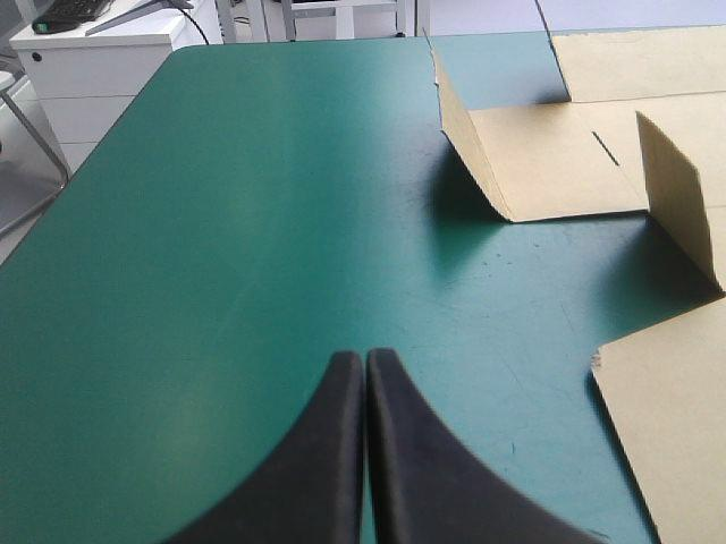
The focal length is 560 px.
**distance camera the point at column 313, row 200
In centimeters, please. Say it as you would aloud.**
Forty-seven centimetres.

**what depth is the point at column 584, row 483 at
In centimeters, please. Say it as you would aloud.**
Twenty-seven centimetres.

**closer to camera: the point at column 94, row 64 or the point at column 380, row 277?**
The point at column 380, row 277.

